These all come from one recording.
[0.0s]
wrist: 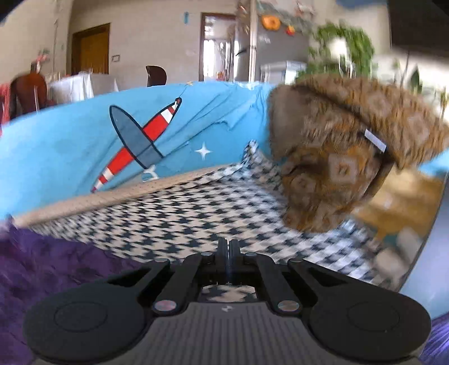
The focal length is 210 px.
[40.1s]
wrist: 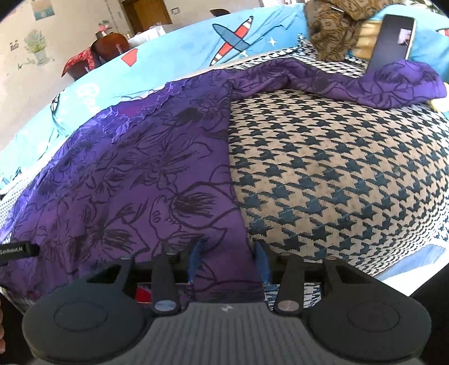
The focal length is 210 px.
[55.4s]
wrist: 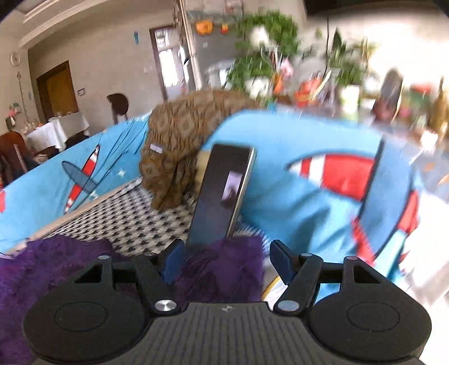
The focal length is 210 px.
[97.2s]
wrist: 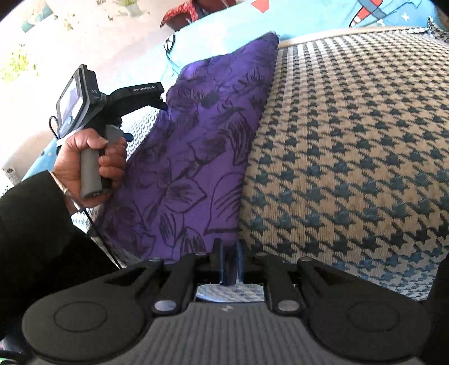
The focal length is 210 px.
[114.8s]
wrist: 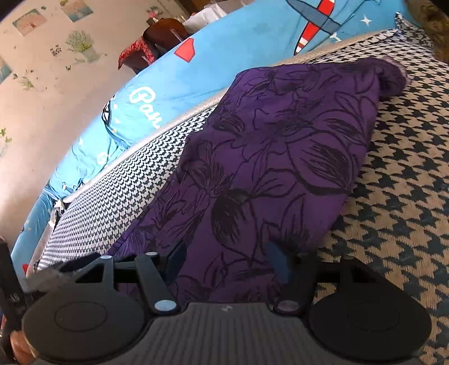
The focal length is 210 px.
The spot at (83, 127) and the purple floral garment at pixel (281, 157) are 1802 mm apart.
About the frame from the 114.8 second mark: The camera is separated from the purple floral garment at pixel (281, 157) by 157 mm.
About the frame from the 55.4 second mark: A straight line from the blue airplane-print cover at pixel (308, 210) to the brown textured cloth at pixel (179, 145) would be 204 mm long.
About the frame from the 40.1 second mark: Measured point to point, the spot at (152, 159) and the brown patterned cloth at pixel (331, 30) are 428 mm apart.
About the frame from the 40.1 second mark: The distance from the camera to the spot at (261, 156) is 200 mm.
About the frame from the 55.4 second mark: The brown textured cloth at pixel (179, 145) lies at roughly 298 mm from the camera.
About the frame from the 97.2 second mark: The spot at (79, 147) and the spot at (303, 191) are 273 mm apart.
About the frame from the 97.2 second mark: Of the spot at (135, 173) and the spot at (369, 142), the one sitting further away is the spot at (135, 173).
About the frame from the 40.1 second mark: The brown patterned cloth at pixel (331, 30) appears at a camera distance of 289 mm.
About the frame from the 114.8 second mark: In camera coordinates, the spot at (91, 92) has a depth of 1400 mm.
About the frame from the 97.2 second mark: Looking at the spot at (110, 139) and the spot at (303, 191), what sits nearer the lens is the spot at (303, 191).
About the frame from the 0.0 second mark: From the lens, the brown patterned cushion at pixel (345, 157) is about 174 mm away.
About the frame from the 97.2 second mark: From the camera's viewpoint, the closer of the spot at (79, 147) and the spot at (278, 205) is the spot at (278, 205).
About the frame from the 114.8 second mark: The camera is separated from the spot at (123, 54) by 1277 mm.
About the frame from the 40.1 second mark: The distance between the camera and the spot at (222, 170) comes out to 193 mm.
